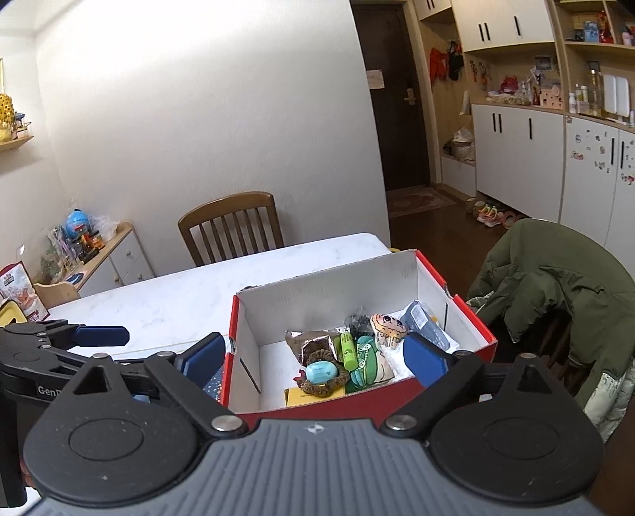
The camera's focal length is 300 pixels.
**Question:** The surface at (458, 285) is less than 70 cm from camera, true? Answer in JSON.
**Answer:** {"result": false}

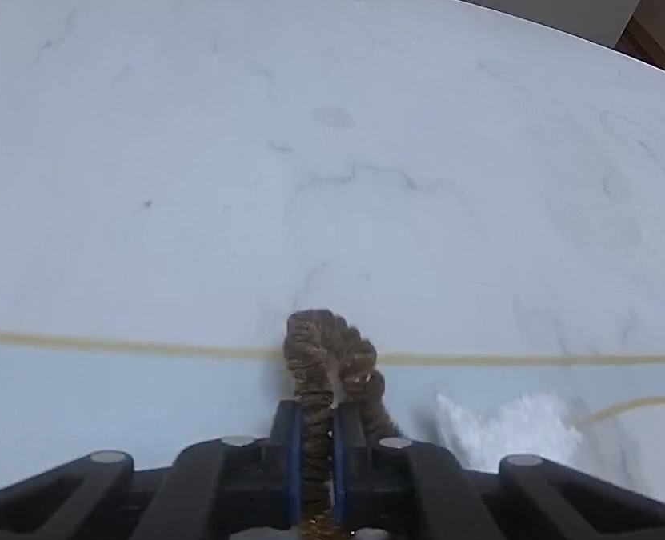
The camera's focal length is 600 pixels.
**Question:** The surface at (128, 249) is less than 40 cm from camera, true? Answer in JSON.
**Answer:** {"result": true}

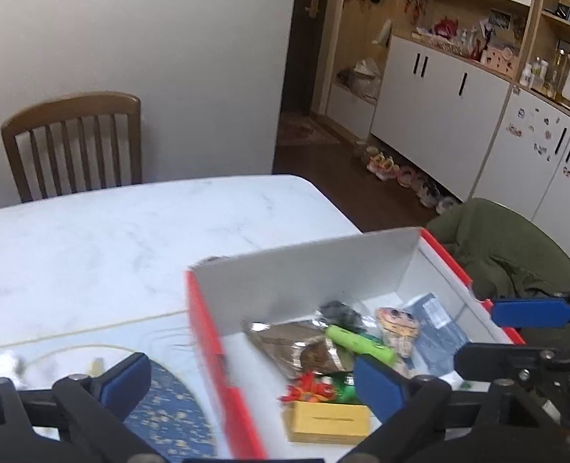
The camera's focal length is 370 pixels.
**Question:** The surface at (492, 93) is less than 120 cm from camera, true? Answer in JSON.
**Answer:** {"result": false}

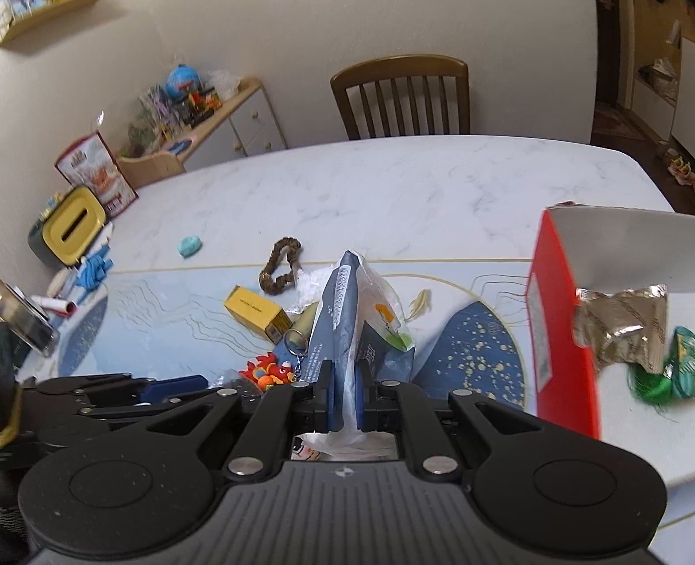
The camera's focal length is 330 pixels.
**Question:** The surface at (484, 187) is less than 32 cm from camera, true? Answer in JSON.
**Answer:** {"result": false}

